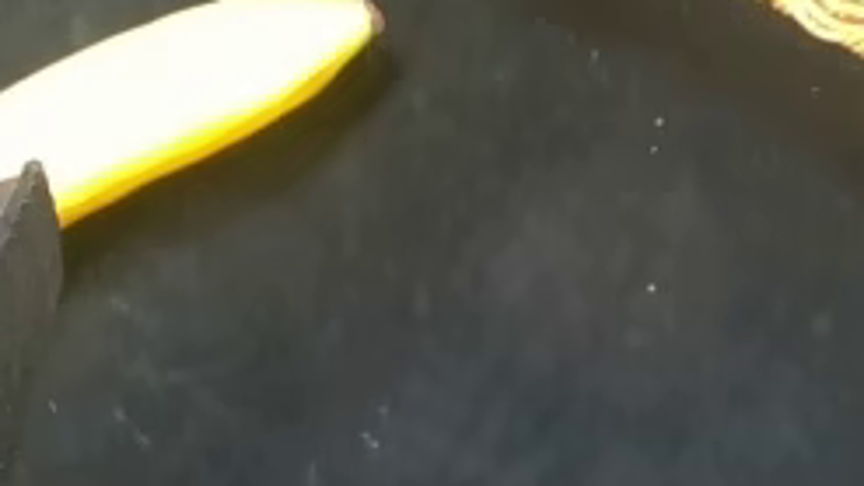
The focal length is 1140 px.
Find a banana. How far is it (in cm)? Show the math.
Location: (131, 106)
Opposite edges: (18, 81), (88, 214)
Apparent size = sqrt((88 - 18)**2 + (214 - 81)**2) = 150 px
True size ~ 3.7 cm
Depth = focal length * true size / apparent size = 1140 * 3.7 / 150 = 28.1 cm
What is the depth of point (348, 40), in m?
0.268
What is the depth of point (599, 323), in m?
0.272
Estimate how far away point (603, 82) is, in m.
0.278
